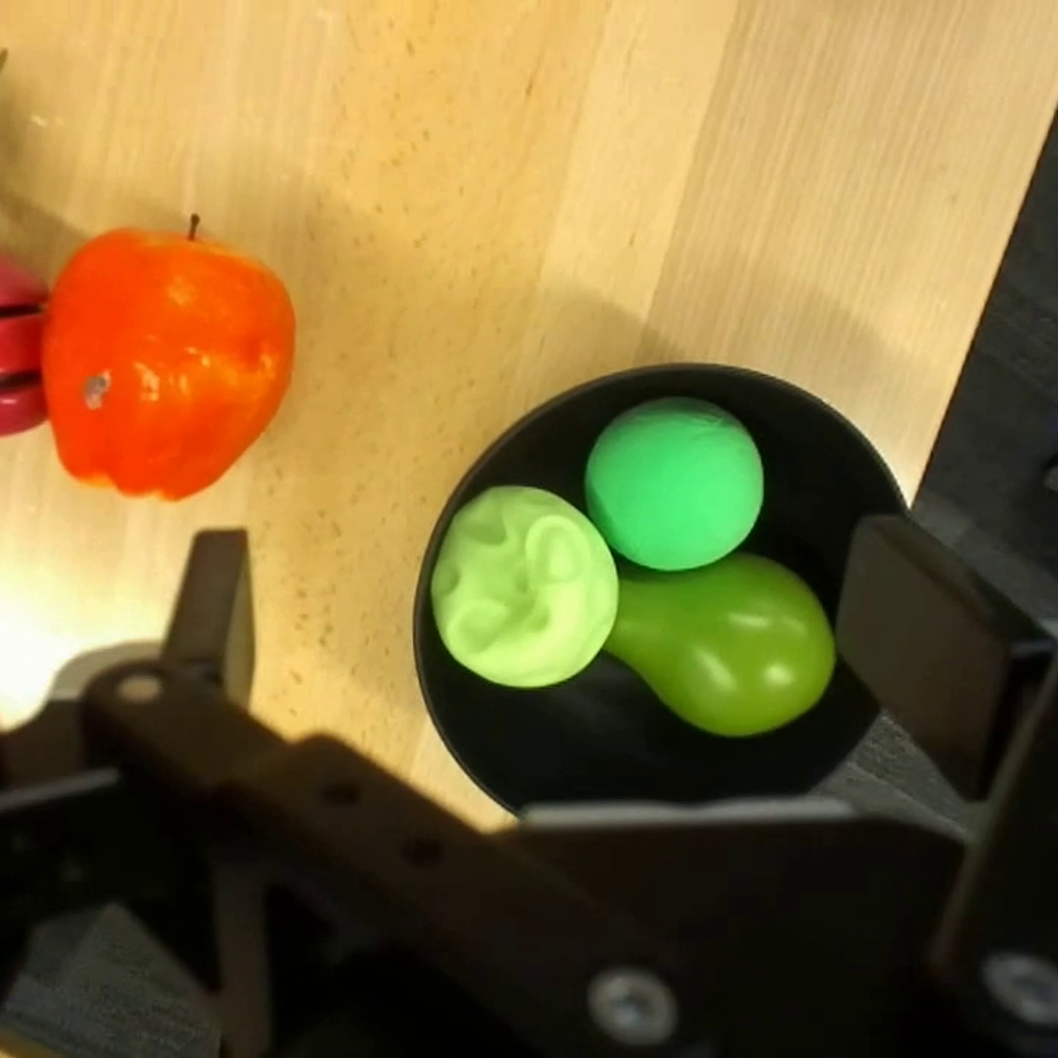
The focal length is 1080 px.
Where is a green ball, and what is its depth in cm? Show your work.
Location: (676, 481)
Endpoints: (584, 484), (763, 484)
Span in the image = 763 - 584 = 179 px
True span ≈ 5.6 cm
Distance from the camera = focal length * true span / span in the image = 1080 * 5.6 / 179 = 33.8 cm
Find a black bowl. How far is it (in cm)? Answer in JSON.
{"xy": [635, 764], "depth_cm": 41.3}
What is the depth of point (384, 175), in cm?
38.2
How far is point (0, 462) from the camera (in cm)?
39.9
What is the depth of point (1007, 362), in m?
1.25
